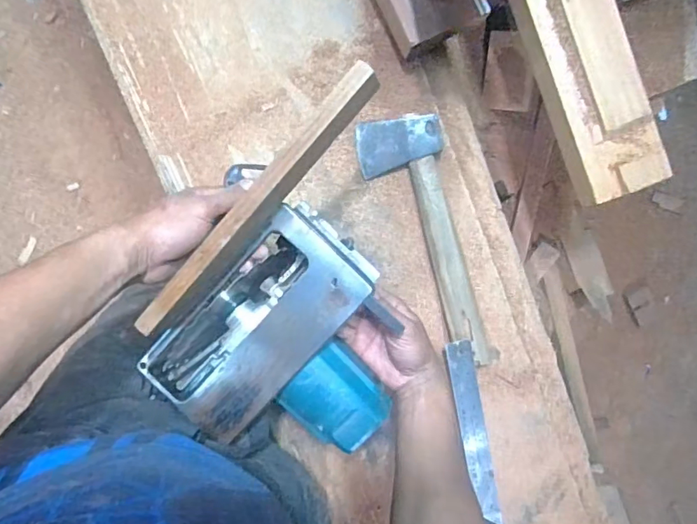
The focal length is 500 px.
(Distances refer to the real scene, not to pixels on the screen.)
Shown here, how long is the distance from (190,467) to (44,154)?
1.147 metres

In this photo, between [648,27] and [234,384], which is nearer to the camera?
[234,384]

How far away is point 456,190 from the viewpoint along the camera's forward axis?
27.05 inches

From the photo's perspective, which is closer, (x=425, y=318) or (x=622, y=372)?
(x=425, y=318)

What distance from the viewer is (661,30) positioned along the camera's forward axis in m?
0.797

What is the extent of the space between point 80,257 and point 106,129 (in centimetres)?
98.7

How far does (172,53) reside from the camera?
65.8 cm

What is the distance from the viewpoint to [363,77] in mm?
429

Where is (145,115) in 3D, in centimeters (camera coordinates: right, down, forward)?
(-25.8, -18.7, 65.9)

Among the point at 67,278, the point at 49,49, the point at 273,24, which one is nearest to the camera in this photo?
the point at 67,278

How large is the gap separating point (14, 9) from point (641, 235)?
1.822 meters

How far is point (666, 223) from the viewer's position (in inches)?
62.31

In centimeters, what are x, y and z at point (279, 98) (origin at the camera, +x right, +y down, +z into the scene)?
(-8.8, -21.4, 66.4)

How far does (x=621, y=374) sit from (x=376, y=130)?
1349 millimetres

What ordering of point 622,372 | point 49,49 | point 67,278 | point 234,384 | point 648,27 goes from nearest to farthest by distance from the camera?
point 67,278
point 234,384
point 648,27
point 49,49
point 622,372

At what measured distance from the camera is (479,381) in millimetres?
699

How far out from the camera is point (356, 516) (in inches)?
27.39

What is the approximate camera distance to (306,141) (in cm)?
44.1

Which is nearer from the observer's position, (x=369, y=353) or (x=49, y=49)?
(x=369, y=353)

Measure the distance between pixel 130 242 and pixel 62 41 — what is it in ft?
3.531

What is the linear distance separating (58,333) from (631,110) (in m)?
0.661

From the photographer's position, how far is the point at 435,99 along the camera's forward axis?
0.690 m

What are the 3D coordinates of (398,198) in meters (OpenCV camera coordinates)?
(0.070, -0.086, 0.680)
